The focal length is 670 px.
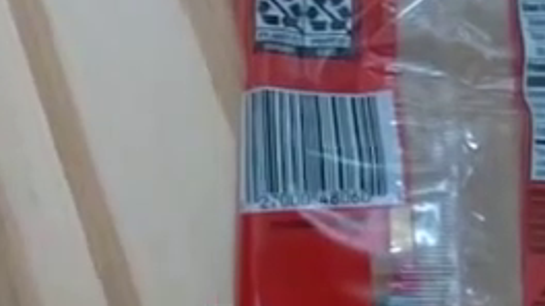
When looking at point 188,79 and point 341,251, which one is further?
point 188,79

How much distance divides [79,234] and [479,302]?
99 millimetres

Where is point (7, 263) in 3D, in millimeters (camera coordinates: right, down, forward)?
(-67, 28, 174)

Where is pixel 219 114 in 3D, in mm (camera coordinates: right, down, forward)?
(-13, -9, 175)

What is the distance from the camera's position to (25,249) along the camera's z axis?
174 mm

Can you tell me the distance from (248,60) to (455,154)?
0.168ft

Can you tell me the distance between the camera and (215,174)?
0.171 metres

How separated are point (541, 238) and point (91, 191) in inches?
4.32

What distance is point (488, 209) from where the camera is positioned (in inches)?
5.72

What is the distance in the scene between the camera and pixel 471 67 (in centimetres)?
15.5

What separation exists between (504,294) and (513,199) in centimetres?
2.1

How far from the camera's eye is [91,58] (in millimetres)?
183

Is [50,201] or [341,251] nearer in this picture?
[341,251]

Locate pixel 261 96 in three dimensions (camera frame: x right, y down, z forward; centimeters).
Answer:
(-0.2, -1.2, 15.4)

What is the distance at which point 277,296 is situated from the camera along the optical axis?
143 mm

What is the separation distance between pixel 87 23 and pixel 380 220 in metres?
0.095

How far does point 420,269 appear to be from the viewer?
0.466 ft

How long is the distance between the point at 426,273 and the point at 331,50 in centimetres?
5.5

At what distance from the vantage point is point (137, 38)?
18.3 cm

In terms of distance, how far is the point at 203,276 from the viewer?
166mm
